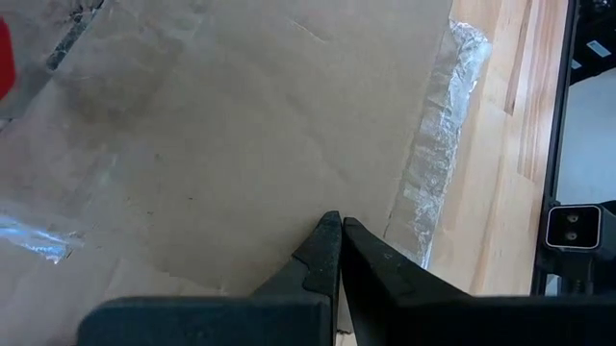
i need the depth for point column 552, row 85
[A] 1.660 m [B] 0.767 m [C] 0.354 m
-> [C] 0.354 m
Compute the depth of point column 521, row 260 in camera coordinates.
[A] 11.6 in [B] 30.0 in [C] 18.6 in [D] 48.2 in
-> [A] 11.6 in
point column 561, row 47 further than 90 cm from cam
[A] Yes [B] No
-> [B] No
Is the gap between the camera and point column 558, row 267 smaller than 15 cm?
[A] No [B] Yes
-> [A] No
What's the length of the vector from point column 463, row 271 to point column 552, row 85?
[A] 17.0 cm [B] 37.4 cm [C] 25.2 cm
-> [C] 25.2 cm
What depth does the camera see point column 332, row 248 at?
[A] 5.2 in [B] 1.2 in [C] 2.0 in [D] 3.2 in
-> [D] 3.2 in
